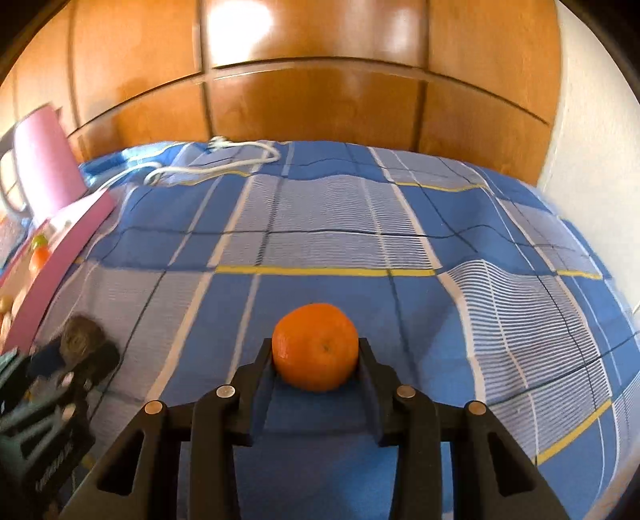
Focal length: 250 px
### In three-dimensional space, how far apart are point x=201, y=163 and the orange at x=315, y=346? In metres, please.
About 0.331 metres.

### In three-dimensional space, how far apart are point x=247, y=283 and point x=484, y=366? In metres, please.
About 0.153 metres.

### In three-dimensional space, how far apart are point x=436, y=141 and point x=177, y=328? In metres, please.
About 0.490 metres.

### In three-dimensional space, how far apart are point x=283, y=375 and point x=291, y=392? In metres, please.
About 0.016 metres.

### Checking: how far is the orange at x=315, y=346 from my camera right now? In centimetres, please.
Looks like 9.5 centimetres.

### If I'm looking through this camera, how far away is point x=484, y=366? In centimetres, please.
It's about 10.3 centimetres away.

